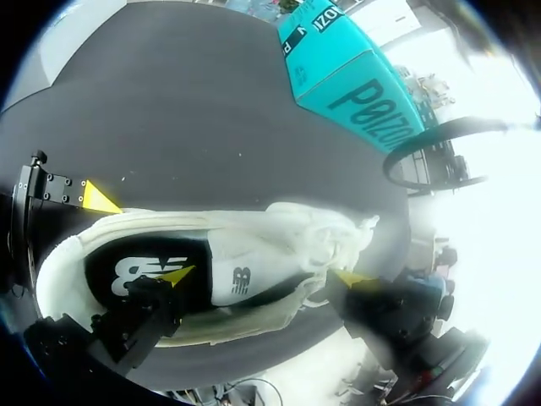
**Question:** Estimate the true distance between pixel column 347, row 69 and pixel column 308, row 133.
**Answer:** approximately 4.8 inches

**Question:** How far is pixel column 308, row 133 from me, looking through this camera?
**Answer:** approximately 10.2 inches

**Question:** What depth does the camera see pixel column 254, row 127 at?
**Answer:** approximately 8.2 inches

**Question:** Please identify which of pixel column 347, row 143 and pixel column 193, row 151 is nearest the camera.
**Answer:** pixel column 193, row 151

